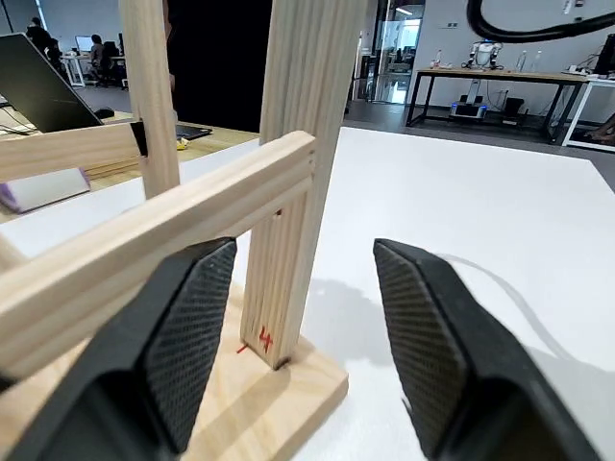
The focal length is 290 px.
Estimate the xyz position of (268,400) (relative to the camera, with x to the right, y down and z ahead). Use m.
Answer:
(-0.022, 0.097, 0.174)

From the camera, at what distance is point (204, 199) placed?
0.093 metres

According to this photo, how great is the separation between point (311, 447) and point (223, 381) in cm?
6.5

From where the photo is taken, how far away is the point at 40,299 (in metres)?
0.069

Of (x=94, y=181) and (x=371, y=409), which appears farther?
(x=94, y=181)

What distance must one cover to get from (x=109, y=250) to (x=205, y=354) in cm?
3.8

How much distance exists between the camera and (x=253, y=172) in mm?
104

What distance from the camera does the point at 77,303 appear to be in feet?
0.249

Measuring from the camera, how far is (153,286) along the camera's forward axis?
0.209 ft

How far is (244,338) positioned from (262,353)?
0.017 meters

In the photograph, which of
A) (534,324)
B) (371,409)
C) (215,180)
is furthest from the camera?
(534,324)

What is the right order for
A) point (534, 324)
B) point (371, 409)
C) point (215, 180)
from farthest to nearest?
point (534, 324)
point (371, 409)
point (215, 180)

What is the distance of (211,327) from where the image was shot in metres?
0.081

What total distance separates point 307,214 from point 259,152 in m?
0.040

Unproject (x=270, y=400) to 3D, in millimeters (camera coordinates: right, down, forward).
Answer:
(-21, 97, 173)

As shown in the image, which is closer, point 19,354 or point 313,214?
point 19,354

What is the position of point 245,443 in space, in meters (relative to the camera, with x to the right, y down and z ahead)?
(-0.032, 0.107, 0.152)

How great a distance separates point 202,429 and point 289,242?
0.367 feet

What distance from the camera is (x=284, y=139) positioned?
0.118m

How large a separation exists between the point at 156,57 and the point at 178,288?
17.2 cm

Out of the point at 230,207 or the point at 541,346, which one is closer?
the point at 230,207

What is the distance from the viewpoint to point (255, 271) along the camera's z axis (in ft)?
0.569

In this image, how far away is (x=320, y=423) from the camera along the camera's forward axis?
178 mm
